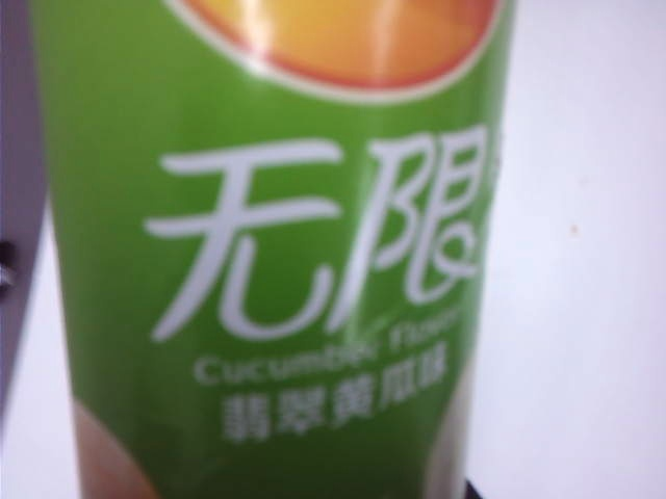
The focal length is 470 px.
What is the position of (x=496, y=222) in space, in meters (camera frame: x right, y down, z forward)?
(0.073, -0.013, 0.222)

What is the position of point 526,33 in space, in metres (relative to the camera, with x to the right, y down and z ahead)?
(0.085, -0.101, 0.220)

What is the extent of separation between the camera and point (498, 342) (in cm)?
22.3

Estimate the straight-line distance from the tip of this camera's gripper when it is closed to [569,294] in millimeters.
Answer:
169

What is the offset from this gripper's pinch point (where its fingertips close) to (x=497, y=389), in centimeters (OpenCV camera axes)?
(8.3, 2.7, 12.8)

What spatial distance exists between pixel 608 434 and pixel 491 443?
0.052 metres

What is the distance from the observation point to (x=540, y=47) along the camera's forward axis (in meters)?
0.220

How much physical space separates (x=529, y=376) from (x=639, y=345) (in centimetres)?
5.0

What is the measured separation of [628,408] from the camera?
215 mm

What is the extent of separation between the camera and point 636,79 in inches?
8.43

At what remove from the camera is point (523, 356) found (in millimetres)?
221

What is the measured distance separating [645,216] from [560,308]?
0.182 feet

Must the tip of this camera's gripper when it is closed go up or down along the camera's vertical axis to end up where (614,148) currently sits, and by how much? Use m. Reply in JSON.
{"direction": "up", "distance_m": 0.085}

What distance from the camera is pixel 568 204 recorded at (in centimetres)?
21.8

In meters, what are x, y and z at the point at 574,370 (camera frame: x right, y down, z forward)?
(0.107, 0.055, 0.218)

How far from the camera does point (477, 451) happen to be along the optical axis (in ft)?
0.736

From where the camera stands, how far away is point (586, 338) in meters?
0.217

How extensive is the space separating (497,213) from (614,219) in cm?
5.1

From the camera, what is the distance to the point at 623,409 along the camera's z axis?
215mm

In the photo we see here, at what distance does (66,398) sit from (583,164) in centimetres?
28.7

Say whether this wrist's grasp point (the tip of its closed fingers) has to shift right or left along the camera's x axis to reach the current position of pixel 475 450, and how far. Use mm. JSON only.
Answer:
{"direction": "right", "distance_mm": 72}
